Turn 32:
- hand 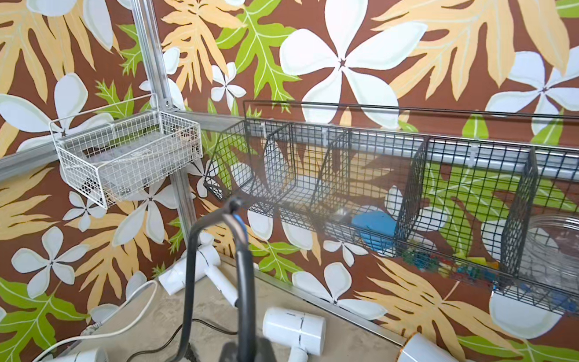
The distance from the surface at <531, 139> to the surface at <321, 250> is 0.399 meters.
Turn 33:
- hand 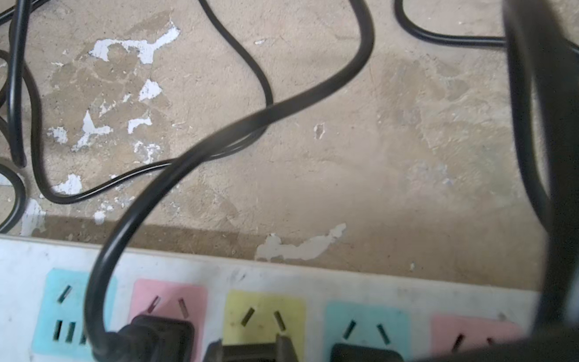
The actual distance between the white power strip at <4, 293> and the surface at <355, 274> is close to 0.159 meters.
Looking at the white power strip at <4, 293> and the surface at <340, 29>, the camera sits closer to the white power strip at <4, 293>.
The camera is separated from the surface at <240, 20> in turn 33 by 0.201 meters.
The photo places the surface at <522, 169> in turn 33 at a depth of 0.183 meters.
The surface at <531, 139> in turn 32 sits 0.435 meters from the camera.
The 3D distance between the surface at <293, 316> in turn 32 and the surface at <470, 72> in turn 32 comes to 0.475 meters.
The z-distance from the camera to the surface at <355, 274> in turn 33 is 0.133 meters.
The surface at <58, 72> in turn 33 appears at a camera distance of 0.181 meters.
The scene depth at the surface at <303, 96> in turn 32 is 0.561 meters.
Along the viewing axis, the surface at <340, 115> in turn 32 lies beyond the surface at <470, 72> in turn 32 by 0.105 meters.
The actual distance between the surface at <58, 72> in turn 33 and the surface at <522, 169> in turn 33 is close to 0.287 meters.
